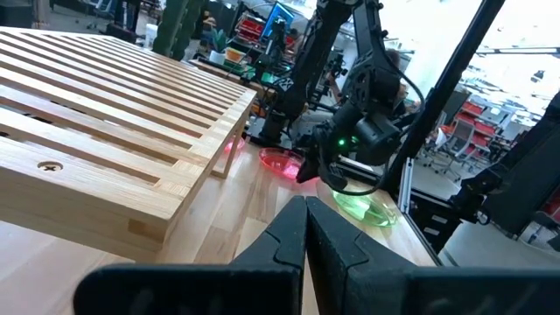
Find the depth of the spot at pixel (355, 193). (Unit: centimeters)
Depth: 64.0 cm.
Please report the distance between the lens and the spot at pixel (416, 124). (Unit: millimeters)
I'd estimate 783 mm.
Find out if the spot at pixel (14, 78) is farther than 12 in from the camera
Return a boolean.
false
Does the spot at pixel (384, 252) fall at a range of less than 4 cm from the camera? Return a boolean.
false
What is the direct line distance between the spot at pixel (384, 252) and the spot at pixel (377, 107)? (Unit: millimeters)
I get 473 mm.
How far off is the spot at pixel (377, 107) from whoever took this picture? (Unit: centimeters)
Looks like 49.9 cm.
